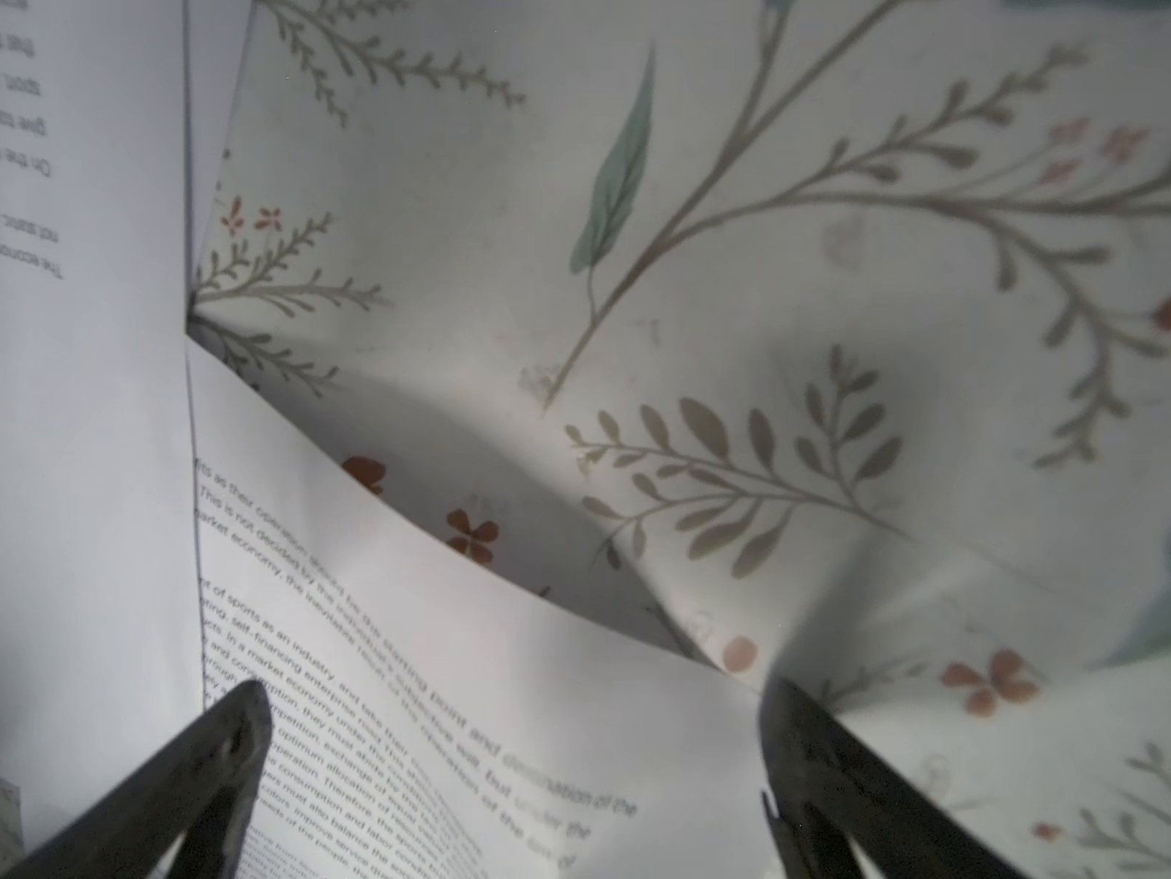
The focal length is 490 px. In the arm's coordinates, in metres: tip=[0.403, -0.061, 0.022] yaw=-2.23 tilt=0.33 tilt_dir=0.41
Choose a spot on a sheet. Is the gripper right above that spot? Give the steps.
Sheet: at (486, 685)
Spot straight below the gripper: (531, 655)
Gap right in the picture ~ -0.011 m
Gap up in the picture ~ -0.011 m
Picture right, in the arm's axes = (cos(yaw), sin(yaw)) = (cos(-2.23), sin(-2.23)) = (-0.612, -0.790)
Picture up, in the arm's axes = (-sin(yaw), cos(yaw)) = (0.790, -0.612)
Move = gap right * picture right + gap up * picture up = -0.011 * (-0.612, -0.790) + (-0.011) * (0.790, -0.612) = (-0.002, 0.015) m
Target = tip + move = (0.403, -0.061) + (-0.002, 0.015) = (0.401, -0.046) m
Length of the move = sqrt((-0.002)**2 + 0.015**2) = 0.015 m
Lined up (within 0.02 m)? 0.015 < 0.02, so yes
